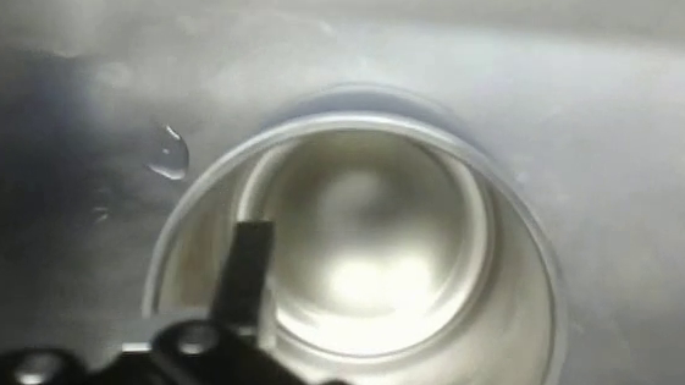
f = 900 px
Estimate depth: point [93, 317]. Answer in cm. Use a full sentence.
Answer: The camera sees point [93, 317] at a depth of 29.3 centimetres.
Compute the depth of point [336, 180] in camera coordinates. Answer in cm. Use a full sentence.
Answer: From the viewpoint of this photo, point [336, 180] is 27.7 centimetres away.
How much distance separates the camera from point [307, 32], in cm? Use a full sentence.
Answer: The z-distance from the camera to point [307, 32] is 27.0 centimetres.
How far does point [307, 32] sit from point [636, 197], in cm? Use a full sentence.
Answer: Point [636, 197] and point [307, 32] sit about 11.2 centimetres from each other.
